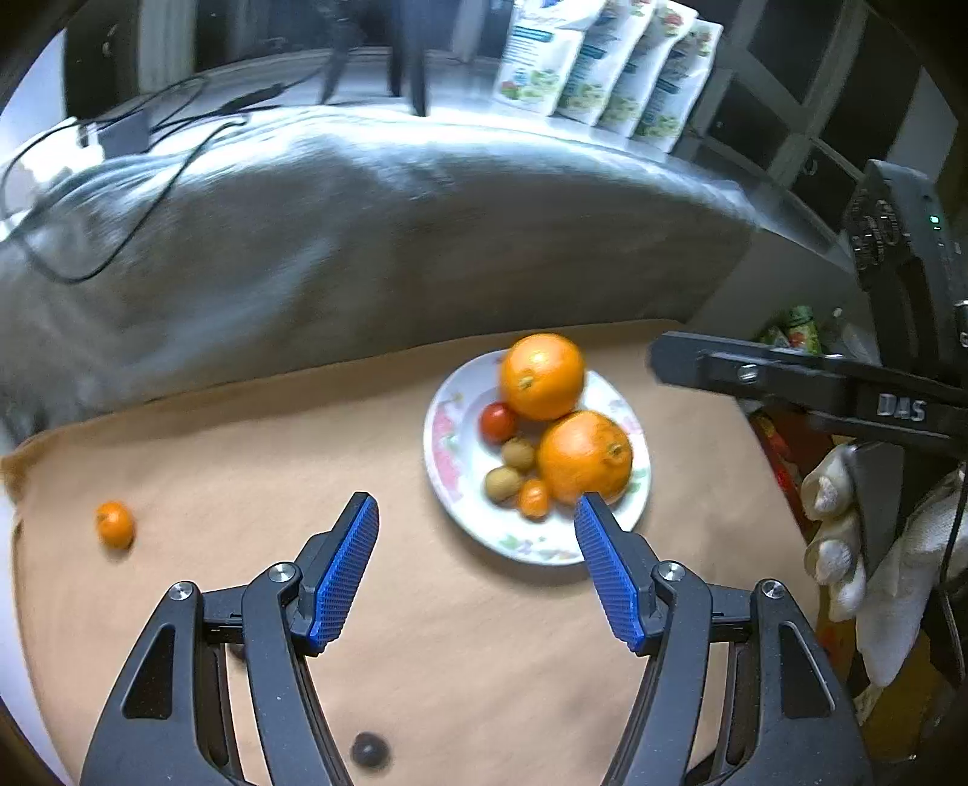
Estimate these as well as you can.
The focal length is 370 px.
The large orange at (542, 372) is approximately 6 cm in width.
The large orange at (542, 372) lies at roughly 24 cm from the camera.
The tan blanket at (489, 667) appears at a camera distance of 20 cm.
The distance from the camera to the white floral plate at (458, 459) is 26 cm.
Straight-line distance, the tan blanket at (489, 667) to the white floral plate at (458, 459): 15 cm.
